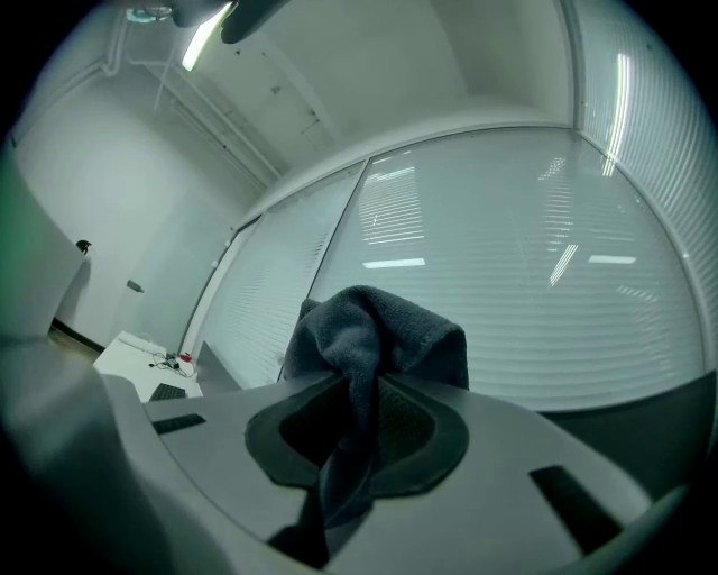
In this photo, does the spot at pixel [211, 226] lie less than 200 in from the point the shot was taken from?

yes

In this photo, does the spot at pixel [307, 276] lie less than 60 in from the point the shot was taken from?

yes

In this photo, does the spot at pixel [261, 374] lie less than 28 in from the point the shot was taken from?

yes

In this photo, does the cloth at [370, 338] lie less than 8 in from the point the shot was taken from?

yes

